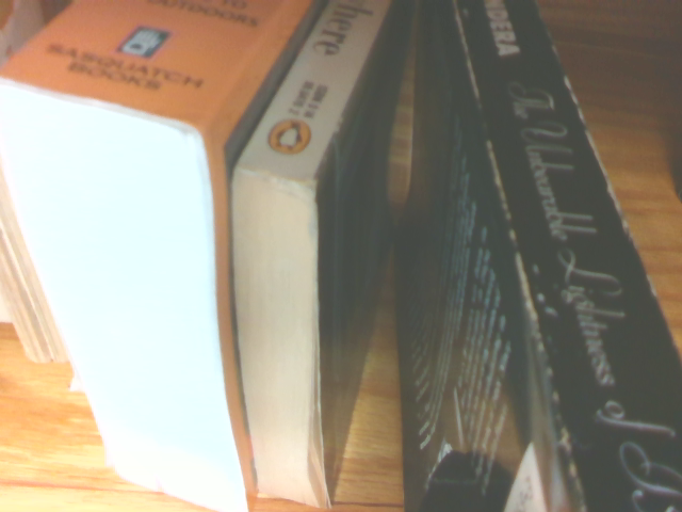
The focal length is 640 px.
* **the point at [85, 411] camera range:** 9 inches.
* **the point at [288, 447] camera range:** 7 inches.
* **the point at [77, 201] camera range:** 5 inches.
